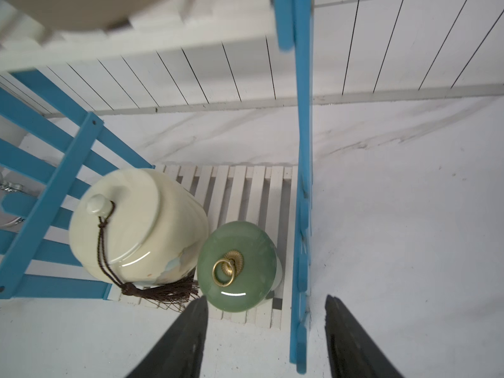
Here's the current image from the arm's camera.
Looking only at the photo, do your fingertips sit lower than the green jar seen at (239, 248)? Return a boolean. True
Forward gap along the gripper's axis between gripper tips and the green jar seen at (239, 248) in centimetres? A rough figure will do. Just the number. 9
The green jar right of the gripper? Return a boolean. False
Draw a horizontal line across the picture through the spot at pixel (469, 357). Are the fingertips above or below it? Above
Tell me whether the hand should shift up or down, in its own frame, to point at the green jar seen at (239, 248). down
